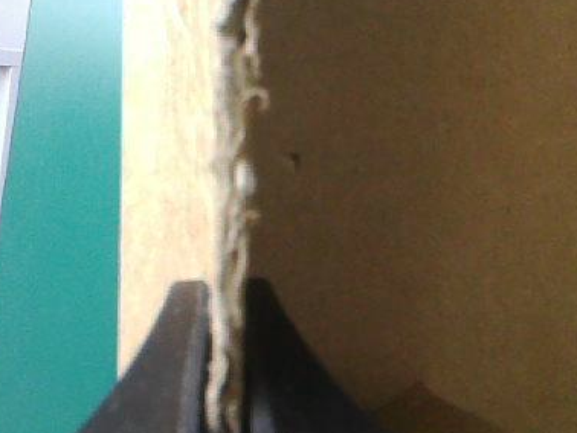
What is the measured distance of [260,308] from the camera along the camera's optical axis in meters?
0.106

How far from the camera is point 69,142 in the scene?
506mm

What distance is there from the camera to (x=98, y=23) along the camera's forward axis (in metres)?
0.474

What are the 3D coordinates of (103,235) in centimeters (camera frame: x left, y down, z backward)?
(11.7, 1.3, -47.4)

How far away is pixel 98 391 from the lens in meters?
0.482

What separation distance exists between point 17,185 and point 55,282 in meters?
0.089

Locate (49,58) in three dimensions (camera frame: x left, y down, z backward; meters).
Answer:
(0.171, -0.113, -0.523)

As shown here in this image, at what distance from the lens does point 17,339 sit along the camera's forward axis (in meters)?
0.557

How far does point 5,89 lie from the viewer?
2.176 m

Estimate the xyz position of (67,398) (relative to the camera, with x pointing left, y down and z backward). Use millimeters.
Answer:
(148, 122, -511)

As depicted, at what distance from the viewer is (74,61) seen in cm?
50.1

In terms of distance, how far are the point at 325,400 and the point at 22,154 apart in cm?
51.5

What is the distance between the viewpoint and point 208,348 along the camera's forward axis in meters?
0.097

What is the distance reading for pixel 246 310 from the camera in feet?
0.344
